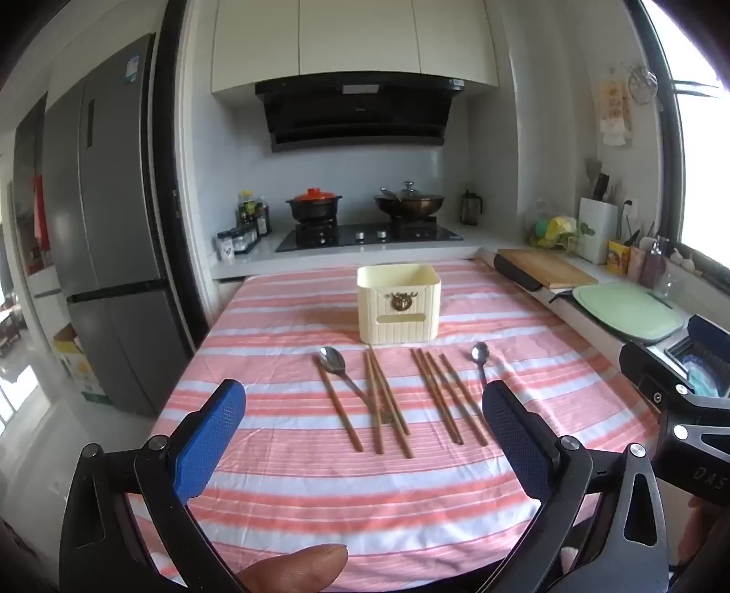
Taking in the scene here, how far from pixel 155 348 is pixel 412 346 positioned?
1098mm

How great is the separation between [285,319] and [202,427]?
0.606 metres

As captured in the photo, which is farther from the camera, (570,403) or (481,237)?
(481,237)

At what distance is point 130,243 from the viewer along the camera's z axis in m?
0.789

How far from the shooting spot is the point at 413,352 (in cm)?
52.4

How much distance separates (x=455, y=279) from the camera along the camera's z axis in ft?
2.745

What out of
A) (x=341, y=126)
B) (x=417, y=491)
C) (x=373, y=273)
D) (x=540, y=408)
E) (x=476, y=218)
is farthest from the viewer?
(x=476, y=218)

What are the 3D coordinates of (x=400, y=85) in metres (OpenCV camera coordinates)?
(0.159, -0.900, 0.910)

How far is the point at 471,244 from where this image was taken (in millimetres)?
1019

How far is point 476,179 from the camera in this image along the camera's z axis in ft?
4.379

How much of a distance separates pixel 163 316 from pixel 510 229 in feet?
4.955

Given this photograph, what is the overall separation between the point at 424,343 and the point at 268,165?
1.256 metres

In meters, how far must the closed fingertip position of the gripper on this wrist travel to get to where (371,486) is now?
0.237

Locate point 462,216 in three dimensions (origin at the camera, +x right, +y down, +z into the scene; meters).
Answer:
(0.540, -0.459, 1.405)

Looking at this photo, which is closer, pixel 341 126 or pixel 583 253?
pixel 583 253

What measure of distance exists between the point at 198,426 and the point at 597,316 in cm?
67.6

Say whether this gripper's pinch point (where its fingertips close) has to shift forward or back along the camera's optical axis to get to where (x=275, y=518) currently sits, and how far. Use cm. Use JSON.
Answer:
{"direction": "forward", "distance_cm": 10.6}

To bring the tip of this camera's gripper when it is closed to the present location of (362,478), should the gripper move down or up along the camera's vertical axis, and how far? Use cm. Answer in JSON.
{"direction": "down", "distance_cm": 17.8}

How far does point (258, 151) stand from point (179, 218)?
707mm

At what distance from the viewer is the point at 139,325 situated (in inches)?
36.51

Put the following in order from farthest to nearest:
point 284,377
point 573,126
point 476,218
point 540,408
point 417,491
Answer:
1. point 476,218
2. point 573,126
3. point 284,377
4. point 540,408
5. point 417,491

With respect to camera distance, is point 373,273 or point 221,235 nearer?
point 373,273

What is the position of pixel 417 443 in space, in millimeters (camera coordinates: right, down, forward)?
(73, 189, 338)

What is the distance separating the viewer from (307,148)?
4.222 ft

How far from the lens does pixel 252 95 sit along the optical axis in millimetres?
960

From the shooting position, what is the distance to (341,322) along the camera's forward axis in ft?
2.099

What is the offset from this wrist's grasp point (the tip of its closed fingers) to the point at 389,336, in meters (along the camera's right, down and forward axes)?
(0.054, 0.032, 0.419)
